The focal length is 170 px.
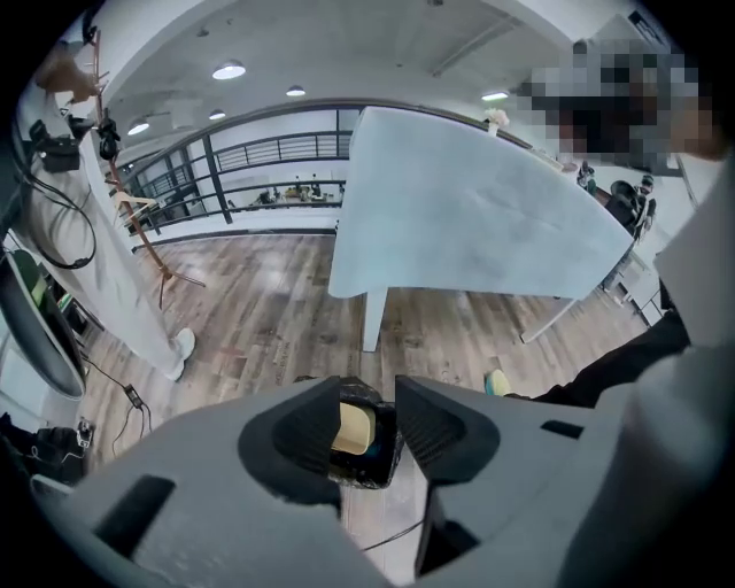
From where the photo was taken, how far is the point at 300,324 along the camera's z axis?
790 millimetres

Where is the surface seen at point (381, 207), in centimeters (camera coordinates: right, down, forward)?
(2.1, -12.6, 24.2)

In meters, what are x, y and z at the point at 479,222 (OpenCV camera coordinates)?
(0.194, -0.122, 0.259)

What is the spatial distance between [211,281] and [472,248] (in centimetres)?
140.8

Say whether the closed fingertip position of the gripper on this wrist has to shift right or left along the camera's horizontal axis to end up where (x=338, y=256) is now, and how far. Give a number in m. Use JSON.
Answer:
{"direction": "left", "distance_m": 0.058}

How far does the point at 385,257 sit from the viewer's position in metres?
0.30

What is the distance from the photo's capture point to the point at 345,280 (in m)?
0.32

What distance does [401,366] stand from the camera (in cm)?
67.4

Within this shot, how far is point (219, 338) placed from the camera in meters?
0.70

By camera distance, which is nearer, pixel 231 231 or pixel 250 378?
pixel 250 378

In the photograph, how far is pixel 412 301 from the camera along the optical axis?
916 mm

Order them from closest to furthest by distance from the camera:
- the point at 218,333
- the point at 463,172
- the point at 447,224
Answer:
1. the point at 463,172
2. the point at 447,224
3. the point at 218,333

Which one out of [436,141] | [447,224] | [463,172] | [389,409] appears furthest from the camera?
[389,409]

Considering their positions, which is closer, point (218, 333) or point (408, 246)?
point (408, 246)

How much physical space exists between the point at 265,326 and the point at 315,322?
0.809ft

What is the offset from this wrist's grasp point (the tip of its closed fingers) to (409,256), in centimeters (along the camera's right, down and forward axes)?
(6.8, -11.8, 19.8)

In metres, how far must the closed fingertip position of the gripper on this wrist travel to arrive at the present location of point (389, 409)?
0.30

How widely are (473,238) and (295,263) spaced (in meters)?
1.06

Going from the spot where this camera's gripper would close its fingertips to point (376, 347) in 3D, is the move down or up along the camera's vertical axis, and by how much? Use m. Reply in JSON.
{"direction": "down", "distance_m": 0.183}

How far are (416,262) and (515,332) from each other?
92.0 cm

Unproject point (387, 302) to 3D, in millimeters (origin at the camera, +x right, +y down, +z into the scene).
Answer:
(105, 54, 906)

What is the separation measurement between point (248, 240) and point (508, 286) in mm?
1701

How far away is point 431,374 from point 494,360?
344 millimetres

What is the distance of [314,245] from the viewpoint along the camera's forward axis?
124.9 cm

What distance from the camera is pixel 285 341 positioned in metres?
0.72

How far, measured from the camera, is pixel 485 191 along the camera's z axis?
22.1 cm

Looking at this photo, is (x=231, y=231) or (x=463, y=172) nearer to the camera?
(x=463, y=172)
